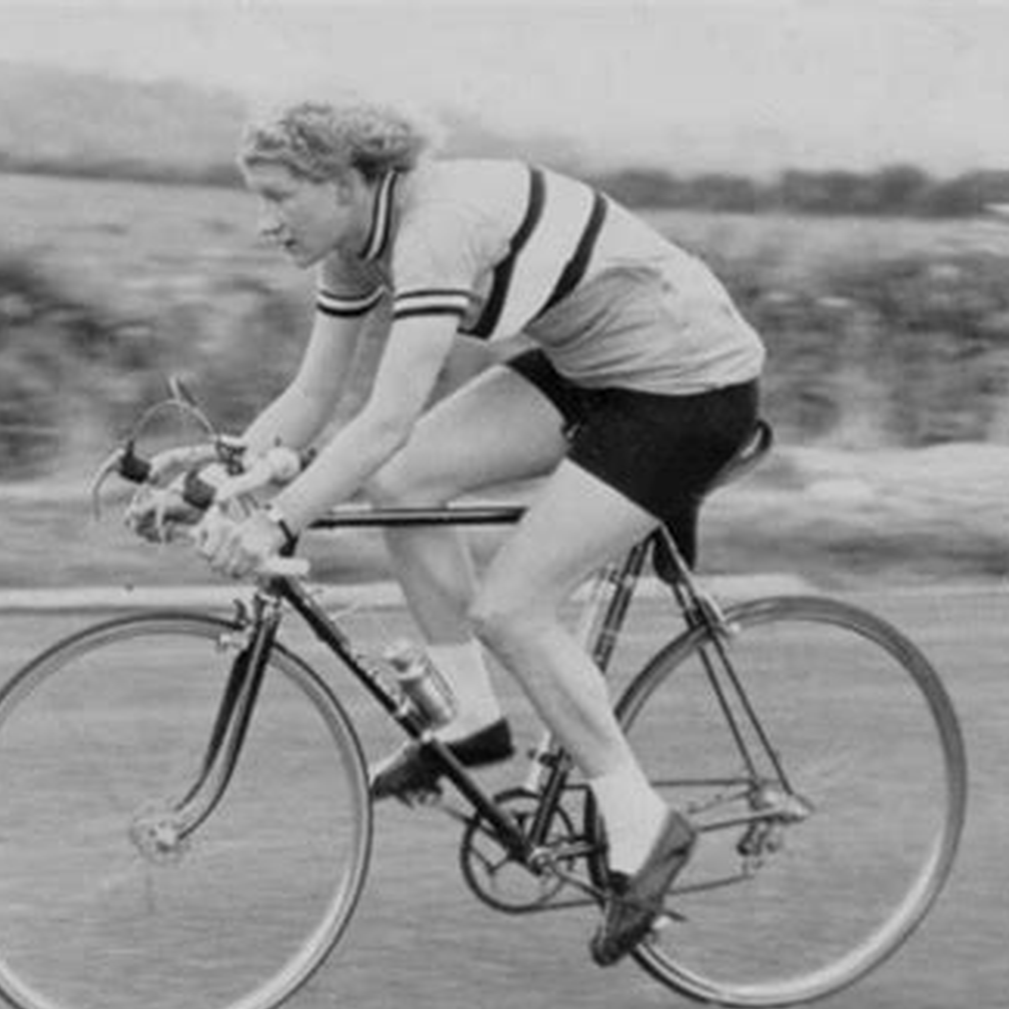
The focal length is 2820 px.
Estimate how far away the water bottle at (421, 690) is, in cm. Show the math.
Opposite edges: (392, 644), (445, 724)
True span ≈ 16.9 cm
Span in pixels = √((445 - 392)² + (724 - 644)²) = 96 px
Depth = focal length · true span / span in pixels = 2820 · 16.9 / 96 = 496.4 cm
